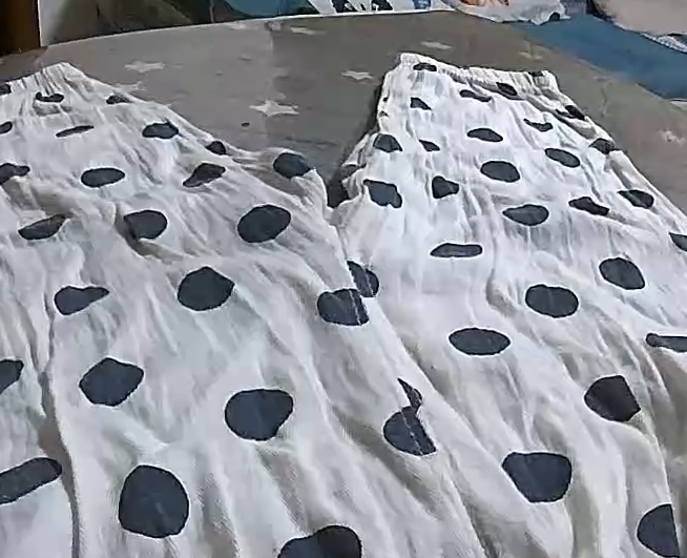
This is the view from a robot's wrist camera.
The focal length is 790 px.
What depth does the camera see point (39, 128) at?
39.0 cm
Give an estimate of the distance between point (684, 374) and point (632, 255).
10.1 cm
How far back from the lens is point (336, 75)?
53.4 cm
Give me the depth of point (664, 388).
24.0 cm
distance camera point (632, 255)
33.1 cm
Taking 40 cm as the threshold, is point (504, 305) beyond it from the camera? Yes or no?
no
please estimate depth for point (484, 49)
64.9 cm
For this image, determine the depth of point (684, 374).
23.9 cm
